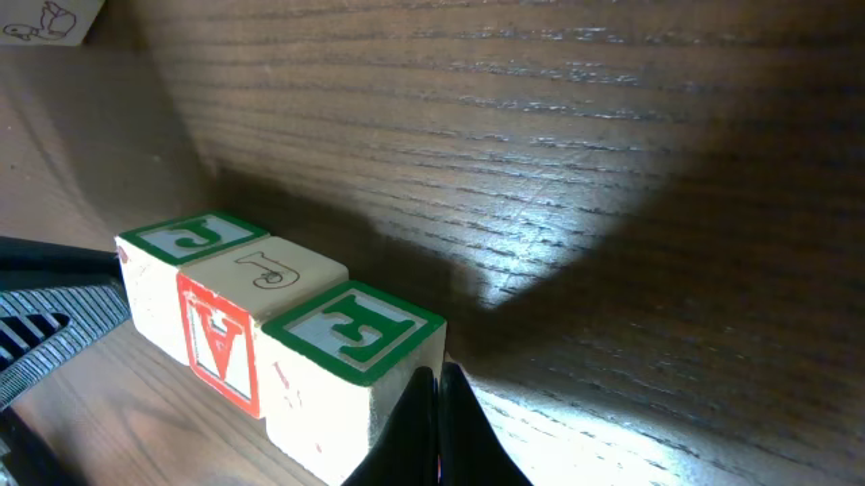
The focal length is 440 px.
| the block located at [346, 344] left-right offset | 0.6 in to the left |
